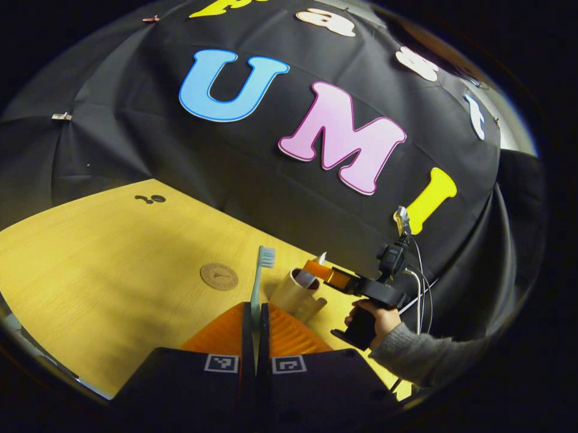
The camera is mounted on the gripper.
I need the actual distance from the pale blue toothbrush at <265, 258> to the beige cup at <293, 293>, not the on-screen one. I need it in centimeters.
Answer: 24.5 centimeters
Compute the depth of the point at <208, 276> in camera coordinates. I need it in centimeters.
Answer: 36.8 centimeters
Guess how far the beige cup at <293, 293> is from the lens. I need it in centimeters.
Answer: 36.9 centimeters
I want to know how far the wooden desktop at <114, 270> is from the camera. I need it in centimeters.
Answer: 22.8 centimeters
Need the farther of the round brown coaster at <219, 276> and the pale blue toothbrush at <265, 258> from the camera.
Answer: The round brown coaster
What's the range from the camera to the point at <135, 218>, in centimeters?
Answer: 39.0 centimeters
